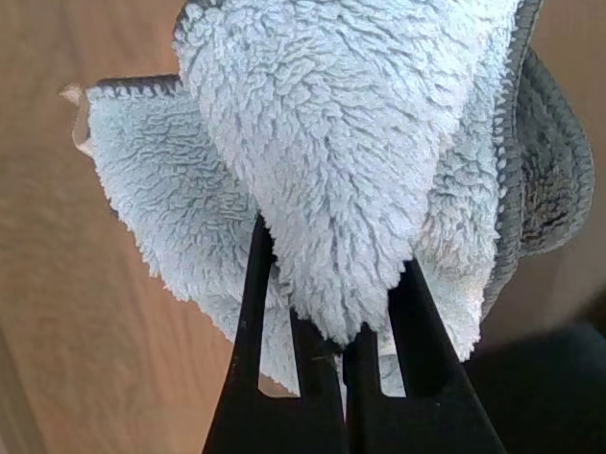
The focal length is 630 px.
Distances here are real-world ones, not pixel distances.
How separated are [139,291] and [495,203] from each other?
46.4 centimetres

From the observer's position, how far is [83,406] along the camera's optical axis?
2.051 ft

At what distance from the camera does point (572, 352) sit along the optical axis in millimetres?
478

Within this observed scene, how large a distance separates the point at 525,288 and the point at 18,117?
440 mm

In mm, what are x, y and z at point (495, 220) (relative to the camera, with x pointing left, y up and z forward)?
(-37, 1, 122)

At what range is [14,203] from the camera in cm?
48.3

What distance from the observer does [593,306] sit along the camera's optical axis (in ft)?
1.883

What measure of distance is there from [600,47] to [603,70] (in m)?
0.018

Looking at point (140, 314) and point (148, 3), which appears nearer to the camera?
point (148, 3)

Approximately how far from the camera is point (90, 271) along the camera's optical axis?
0.527 metres

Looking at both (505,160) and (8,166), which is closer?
(505,160)

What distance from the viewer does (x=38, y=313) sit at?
0.551 metres

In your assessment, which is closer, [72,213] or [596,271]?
[72,213]

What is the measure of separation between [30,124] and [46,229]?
95mm

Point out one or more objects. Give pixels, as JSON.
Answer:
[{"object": "cloth", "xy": [338, 133]}]

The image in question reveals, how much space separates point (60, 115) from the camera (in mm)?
442

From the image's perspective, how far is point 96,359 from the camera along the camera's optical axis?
0.586 metres

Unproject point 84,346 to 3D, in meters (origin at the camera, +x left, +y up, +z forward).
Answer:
(0.207, -0.113, 0.576)
